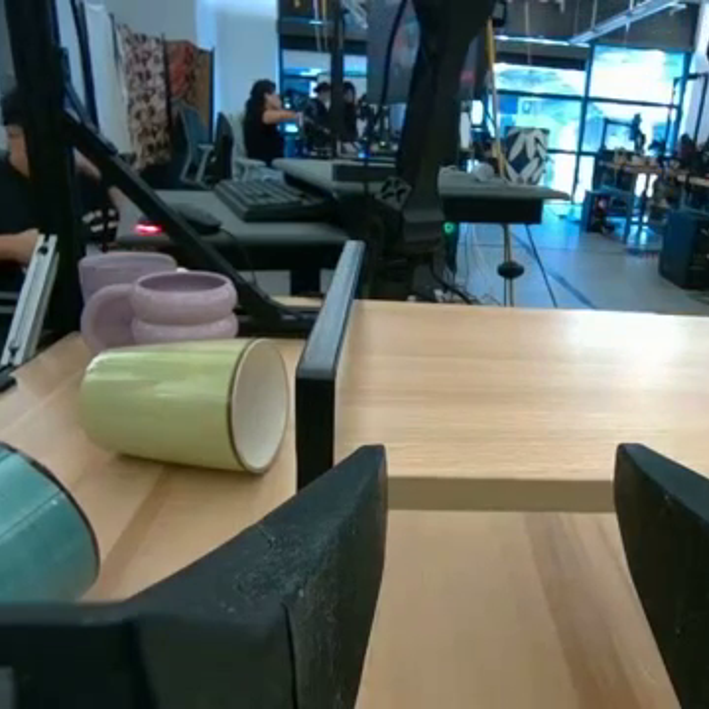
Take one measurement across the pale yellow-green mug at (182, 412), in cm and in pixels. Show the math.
Real size: about 8.3 cm
Edges: (176, 461), (191, 342)
Size in pixels = sqrt((191 - 176)^2 + (461 - 342)^2) = 120 px
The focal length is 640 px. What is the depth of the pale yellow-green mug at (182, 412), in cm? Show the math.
Distance = focal length * real size / size in pixels = 640 * 8.3 / 120 = 44.3 cm
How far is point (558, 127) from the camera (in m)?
4.440
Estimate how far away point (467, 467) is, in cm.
20.5
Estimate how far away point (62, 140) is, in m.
0.619
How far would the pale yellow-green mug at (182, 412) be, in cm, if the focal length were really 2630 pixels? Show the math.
Distance = focal length * real size / size in pixels = 2630 * 8.3 / 120 = 181.9 cm
